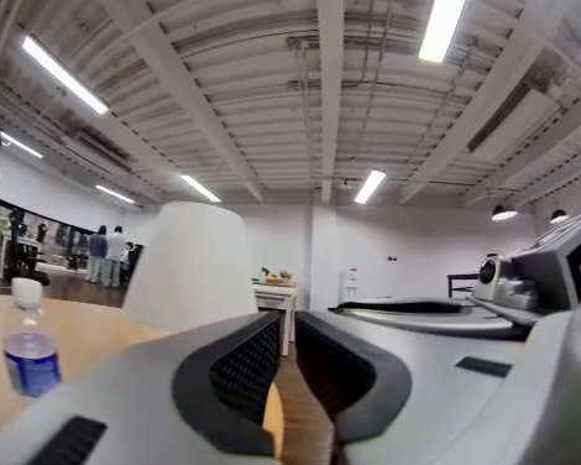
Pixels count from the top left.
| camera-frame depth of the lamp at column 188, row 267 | 0.20m |
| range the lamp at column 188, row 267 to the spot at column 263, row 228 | 4.02m |
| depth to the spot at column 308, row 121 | 2.15m |
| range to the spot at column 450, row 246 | 3.49m |
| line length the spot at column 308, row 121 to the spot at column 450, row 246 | 4.05m |
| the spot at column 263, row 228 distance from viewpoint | 4.19m |
